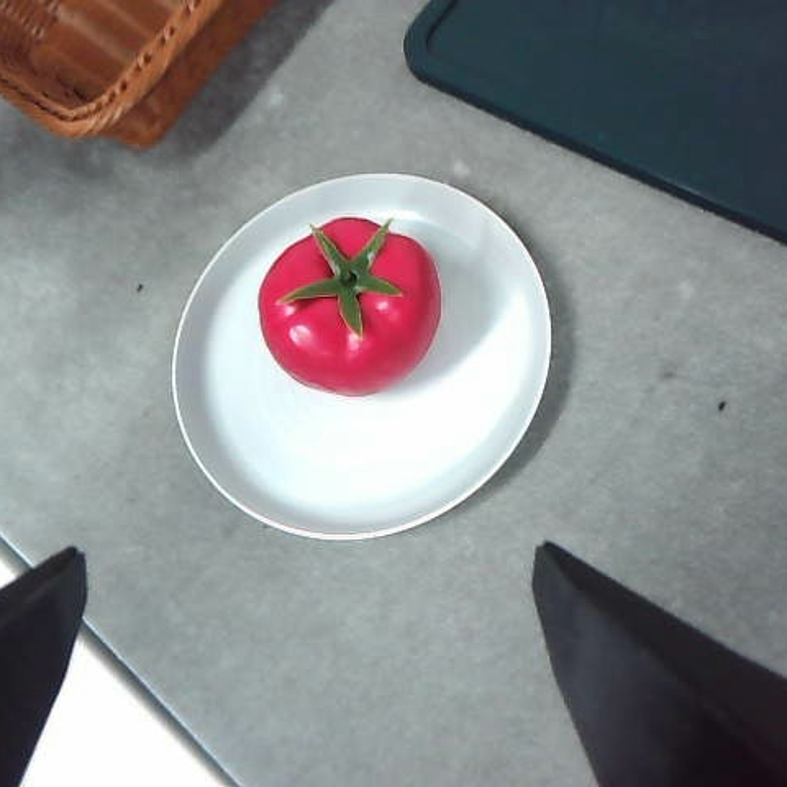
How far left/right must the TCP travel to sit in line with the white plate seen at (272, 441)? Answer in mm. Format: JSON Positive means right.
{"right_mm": -19}
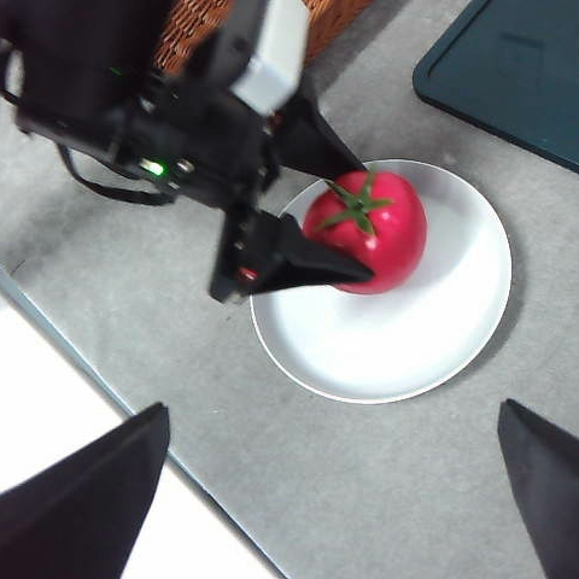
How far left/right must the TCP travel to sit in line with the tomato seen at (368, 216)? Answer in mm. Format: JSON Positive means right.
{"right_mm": 20}
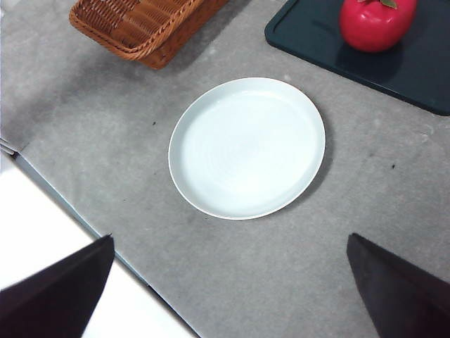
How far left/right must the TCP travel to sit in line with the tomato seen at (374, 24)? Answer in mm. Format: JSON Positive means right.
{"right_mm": 154}
